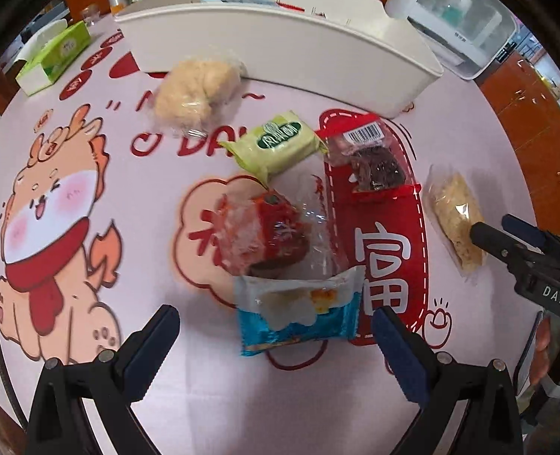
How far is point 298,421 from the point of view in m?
0.119

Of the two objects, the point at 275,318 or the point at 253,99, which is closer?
the point at 275,318

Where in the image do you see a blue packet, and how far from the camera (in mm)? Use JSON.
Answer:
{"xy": [299, 313], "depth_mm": 119}

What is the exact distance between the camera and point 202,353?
4.95 inches

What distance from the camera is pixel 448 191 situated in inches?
6.46

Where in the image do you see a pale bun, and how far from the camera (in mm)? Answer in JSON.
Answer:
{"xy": [196, 96], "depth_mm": 151}

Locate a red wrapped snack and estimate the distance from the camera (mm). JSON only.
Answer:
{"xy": [271, 234], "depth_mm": 123}

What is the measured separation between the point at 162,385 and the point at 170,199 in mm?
132

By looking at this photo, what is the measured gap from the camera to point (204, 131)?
0.165 m

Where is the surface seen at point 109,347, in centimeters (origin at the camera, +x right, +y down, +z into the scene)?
(-12.1, 8.3, 11.3)

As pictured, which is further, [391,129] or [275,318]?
[391,129]

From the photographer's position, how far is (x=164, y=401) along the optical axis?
0.359 ft

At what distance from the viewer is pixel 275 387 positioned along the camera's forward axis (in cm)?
12.6

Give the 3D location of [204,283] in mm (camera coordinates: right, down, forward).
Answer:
(-49, 35, 139)

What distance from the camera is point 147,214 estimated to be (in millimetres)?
146

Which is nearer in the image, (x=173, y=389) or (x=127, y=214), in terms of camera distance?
(x=173, y=389)

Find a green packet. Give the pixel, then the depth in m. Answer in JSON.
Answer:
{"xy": [275, 144], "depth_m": 0.158}

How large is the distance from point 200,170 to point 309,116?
110 mm

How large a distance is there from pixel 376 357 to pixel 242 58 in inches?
10.84

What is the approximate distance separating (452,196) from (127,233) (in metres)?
0.265

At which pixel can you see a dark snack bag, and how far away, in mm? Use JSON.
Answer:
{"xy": [374, 163], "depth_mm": 166}

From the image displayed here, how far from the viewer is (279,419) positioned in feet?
0.388
